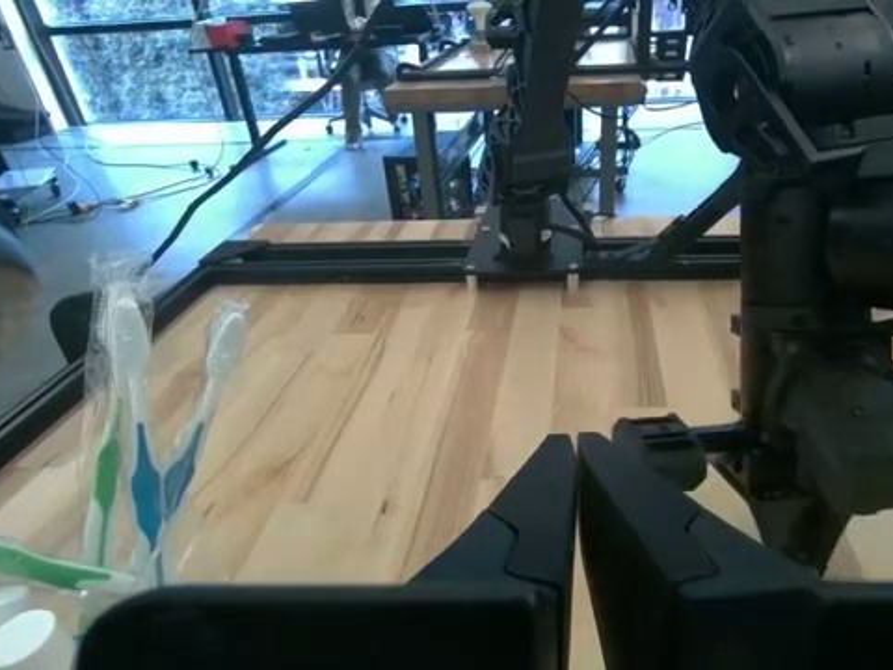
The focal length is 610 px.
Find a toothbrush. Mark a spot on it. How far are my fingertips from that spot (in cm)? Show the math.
Where the fingertips would meet: at (578, 446), depth ≈ 11.0 cm
Toothbrush: at (129, 341), depth ≈ 25.4 cm
Forward = object depth − fingertip depth = 25.4 − 11.0 = 14.4 cm
Right of the fingertips ≈ -17.7 cm
Down from the fingertips ≈ -1.9 cm
Total distance = √(forward² + right² + down²) = √(14.4² + (-17.7)² + (-1.9)²) = 22.9 cm
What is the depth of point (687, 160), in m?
3.485
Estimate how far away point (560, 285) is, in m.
0.639
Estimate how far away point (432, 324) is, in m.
0.584
